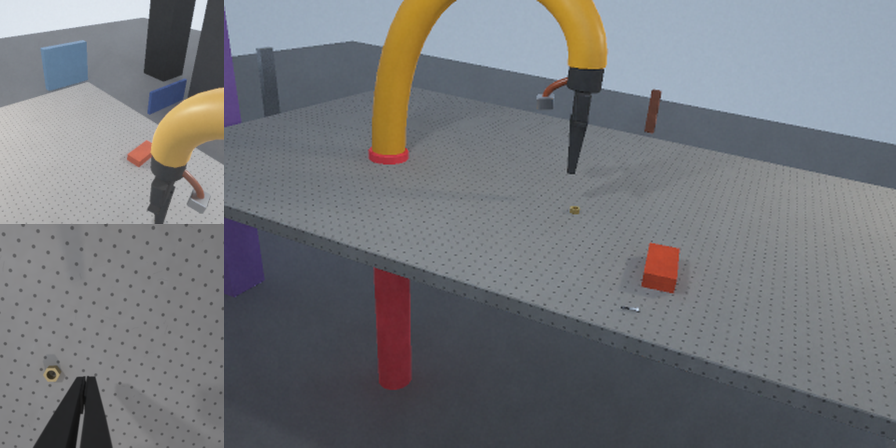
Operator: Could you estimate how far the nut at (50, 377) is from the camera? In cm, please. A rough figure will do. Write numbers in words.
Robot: nineteen centimetres
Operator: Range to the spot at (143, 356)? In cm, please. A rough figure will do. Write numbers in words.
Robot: twenty centimetres
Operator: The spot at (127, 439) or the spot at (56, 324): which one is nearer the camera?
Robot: the spot at (56, 324)
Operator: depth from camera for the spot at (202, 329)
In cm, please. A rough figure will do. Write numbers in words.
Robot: twenty-one centimetres
